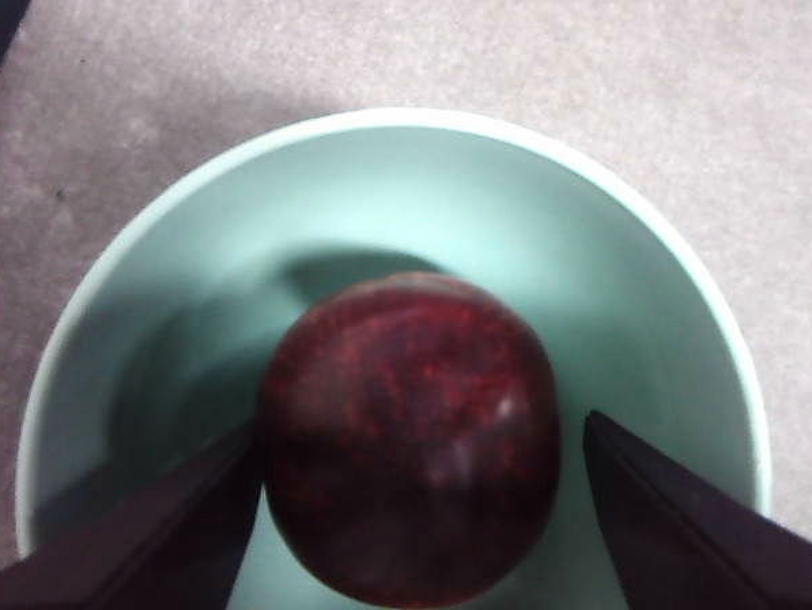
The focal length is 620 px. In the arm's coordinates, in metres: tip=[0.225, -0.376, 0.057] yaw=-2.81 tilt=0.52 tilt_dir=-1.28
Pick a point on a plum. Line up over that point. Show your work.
Plum: at (407, 436)
Going straight down, the gripper lands at: (433, 432)
Gap right in the picture ≈ -0.005 m
Gap up in the picture ≈ 0.002 m
Picture right, in the arm's axes = (cos(yaw), sin(yaw)) = (cos(-2.81), sin(-2.81)) = (-0.946, -0.326)
Picture up, in the arm's axes = (-sin(yaw), cos(yaw)) = (0.326, -0.946)
Move = gap right × picture right + gap up × picture up = -0.005 × (-0.946, -0.326) + 0.002 × (0.326, -0.946) = (0.005, 0.000) m
New position = tip + move = (0.225, -0.376) + (0.005, 0.000) = (0.230, -0.376) m
Length of the move = √(0.005² + 0.000²) = 0.005 m
Already lined up (within 0.02 m)? 0.005 < 0.02, so yes
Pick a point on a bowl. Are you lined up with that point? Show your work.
Bowl: at (389, 183)
Going straight down, the gripper lands at: (433, 432)
Gap right in the picture ≈ -0.009 m
Gap up in the picture ≈ 0.053 m
Picture right, in the arm's axes = (cos(yaw), sin(yaw)) = (cos(-2.81), sin(-2.81)) = (-0.946, -0.326)
Picture up, in the arm's axes = (-sin(yaw), cos(yaw)) = (0.326, -0.946)
Move = gap right × picture right + gap up × picture up = -0.009 × (-0.946, -0.326) + 0.053 × (0.326, -0.946) = (0.026, -0.047) m
New position = tip + move = (0.225, -0.376) + (0.026, -0.047) = (0.251, -0.423) m
Length of the move = √(0.026² + (-0.047)²) = 0.054 m
Lined up (within 0.02 m)? 0.054 ≥ 0.02, so no
